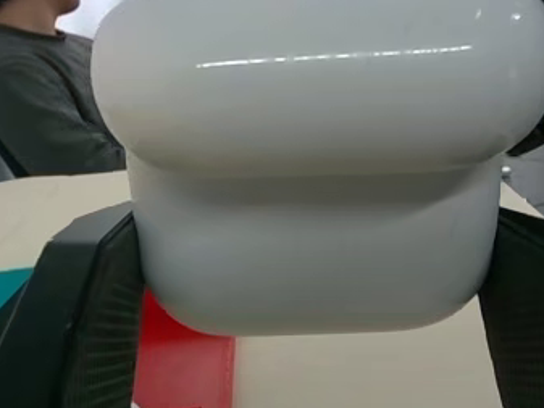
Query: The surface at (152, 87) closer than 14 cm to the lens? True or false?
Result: True
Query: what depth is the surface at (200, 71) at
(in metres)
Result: 0.072
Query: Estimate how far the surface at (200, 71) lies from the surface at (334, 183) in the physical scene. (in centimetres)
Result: 2.3
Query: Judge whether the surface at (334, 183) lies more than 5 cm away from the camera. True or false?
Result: True
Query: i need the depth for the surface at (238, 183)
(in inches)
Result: 3.2
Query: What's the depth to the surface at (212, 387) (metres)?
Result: 0.311
